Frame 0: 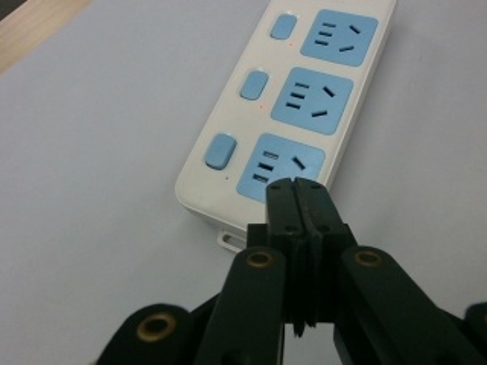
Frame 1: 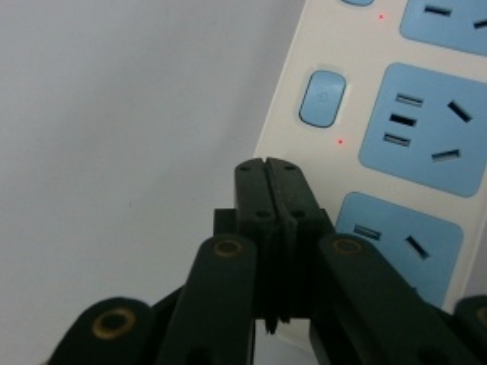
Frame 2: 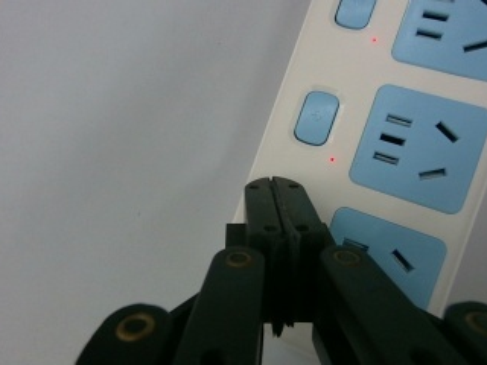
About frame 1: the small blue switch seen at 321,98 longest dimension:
1.9 cm
